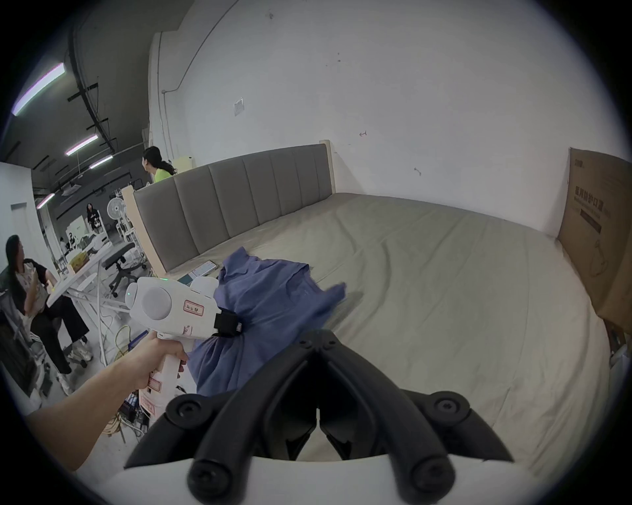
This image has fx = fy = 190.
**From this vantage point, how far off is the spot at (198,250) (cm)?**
about 69.9 centimetres

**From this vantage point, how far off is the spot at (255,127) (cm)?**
about 153.5 centimetres

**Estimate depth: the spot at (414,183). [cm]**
about 93.7 centimetres

